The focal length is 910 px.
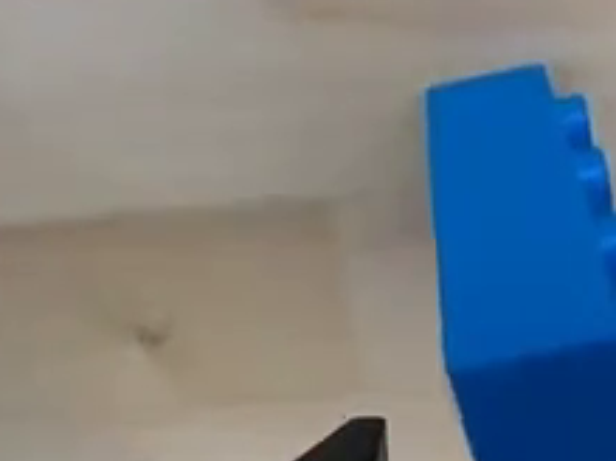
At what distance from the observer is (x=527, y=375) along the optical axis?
95mm

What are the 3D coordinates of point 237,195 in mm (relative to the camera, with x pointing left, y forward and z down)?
(12, 166, -6)

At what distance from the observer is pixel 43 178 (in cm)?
16.7

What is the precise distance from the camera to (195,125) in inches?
6.24

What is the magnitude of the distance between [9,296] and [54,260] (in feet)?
0.045

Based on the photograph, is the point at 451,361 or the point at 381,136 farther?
the point at 381,136

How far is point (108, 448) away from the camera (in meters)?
0.210

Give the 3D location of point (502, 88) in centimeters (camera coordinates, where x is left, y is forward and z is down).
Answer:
(-3.0, 14.1, -2.2)

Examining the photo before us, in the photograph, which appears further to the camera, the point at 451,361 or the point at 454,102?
the point at 454,102

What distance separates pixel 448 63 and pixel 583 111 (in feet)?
0.085

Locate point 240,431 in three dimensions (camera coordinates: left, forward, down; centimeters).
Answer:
(1.4, 20.4, 4.5)

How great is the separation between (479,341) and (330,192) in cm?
7.1

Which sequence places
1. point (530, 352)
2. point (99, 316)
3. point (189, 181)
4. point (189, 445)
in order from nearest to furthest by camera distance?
point (530, 352) → point (189, 181) → point (99, 316) → point (189, 445)

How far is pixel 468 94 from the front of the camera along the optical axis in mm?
143

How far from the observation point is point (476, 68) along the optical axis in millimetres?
148

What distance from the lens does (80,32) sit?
0.499 ft

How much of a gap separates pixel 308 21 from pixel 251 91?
15 mm

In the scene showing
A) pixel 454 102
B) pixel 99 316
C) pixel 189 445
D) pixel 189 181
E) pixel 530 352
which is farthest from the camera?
pixel 189 445

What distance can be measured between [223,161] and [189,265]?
2.5 cm

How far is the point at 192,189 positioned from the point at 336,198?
0.082ft

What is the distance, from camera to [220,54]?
0.152 meters

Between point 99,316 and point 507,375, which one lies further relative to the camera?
point 99,316

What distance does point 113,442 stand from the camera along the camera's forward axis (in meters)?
0.208
